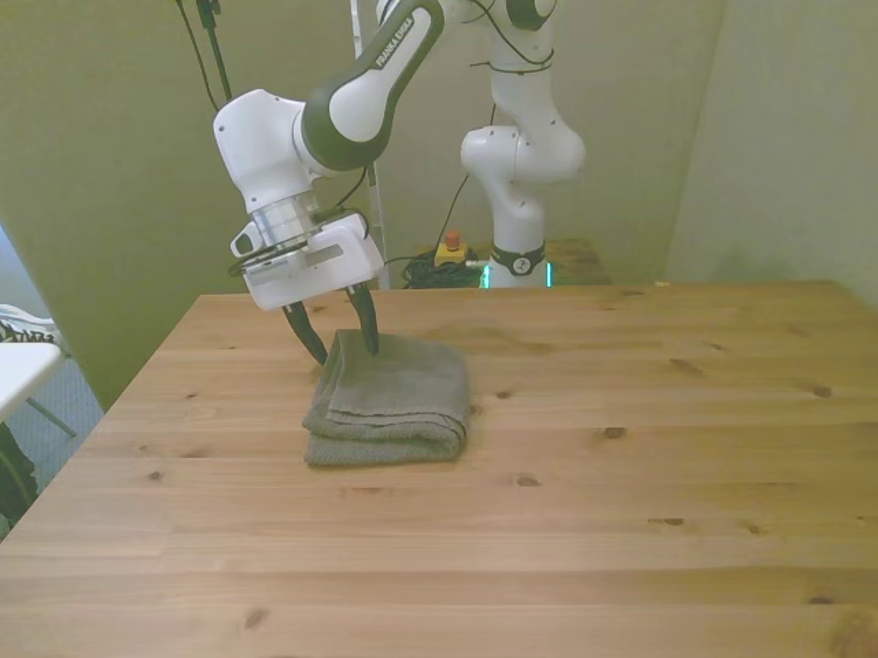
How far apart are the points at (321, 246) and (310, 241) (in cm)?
1.5
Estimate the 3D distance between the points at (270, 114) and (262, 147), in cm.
4.3
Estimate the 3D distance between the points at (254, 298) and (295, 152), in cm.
20.5
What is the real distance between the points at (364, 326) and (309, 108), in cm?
26.7
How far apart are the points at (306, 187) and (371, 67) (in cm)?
15.9
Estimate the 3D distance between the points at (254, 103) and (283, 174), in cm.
8.4
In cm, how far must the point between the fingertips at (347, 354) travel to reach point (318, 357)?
4.2
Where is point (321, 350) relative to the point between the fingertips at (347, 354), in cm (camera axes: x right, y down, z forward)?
-3.9, -0.5, 1.5
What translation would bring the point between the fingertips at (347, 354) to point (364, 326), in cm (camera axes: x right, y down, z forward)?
2.9, -3.8, -4.4
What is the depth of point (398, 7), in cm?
63.6
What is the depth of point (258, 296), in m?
0.740
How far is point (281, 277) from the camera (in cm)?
71.2
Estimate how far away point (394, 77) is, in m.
0.625
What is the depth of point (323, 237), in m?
0.663
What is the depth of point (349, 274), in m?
0.671
